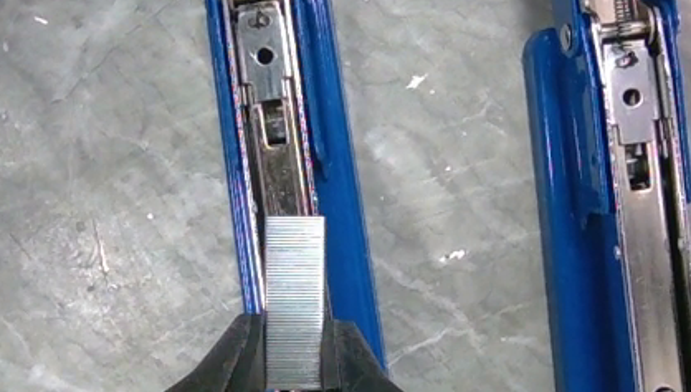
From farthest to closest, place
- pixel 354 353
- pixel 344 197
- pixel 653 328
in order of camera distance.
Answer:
pixel 344 197, pixel 653 328, pixel 354 353

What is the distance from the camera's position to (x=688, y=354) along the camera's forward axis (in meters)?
0.164

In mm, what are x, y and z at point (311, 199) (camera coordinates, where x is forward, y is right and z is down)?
(169, -8, 1)

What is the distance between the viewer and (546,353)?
191 millimetres

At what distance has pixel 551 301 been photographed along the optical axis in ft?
0.615

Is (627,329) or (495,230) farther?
(495,230)

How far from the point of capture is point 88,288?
0.644 ft

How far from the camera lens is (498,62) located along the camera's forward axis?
0.191 m

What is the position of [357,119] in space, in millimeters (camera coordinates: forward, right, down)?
(193, 3, -20)

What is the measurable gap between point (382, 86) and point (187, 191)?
0.195 feet

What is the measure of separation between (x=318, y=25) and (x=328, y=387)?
0.111m

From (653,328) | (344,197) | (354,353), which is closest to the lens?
(354,353)

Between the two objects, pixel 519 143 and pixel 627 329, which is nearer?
pixel 627 329

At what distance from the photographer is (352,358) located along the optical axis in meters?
0.115

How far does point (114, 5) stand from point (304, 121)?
0.068 meters

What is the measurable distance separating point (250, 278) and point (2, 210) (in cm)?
7.4

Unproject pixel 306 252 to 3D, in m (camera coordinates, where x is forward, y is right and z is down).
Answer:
(0.148, -0.008, 0.012)

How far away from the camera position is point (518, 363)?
0.628ft

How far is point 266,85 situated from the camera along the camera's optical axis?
16.9 centimetres

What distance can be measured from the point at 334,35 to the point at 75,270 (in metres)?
0.096

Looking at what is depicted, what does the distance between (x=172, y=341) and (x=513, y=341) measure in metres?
0.093

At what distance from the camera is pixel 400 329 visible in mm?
193

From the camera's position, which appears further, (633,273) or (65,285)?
(65,285)
